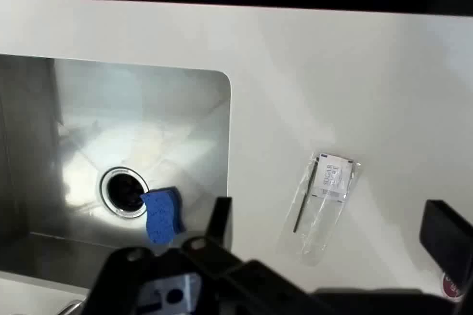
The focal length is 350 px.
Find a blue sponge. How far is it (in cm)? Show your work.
Position in the image: (161, 216)
Edge pixels: (146, 219), (180, 213)
Span in the image = √((180 − 146)² + (219 − 213)²) = 35 px
Actual span ≈ 7.4 cm
Depth = focal length × actual span / span in the image = 350 × 7.4 / 35 = 74.0 cm
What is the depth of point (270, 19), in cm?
43.9
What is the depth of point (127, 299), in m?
0.089
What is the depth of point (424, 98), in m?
0.431
